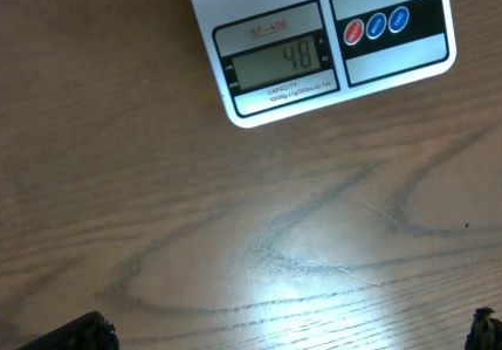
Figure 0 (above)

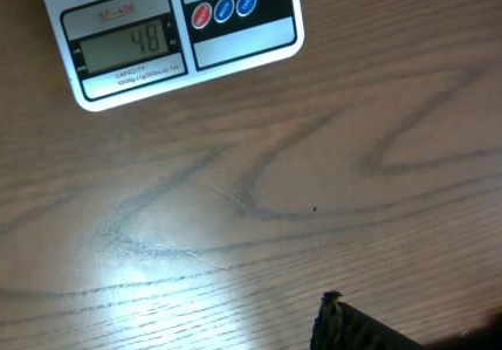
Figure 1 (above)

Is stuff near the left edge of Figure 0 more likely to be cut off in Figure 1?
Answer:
Yes.
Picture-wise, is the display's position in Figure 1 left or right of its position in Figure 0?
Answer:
Left.
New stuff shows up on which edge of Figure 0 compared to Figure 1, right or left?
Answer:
Left.
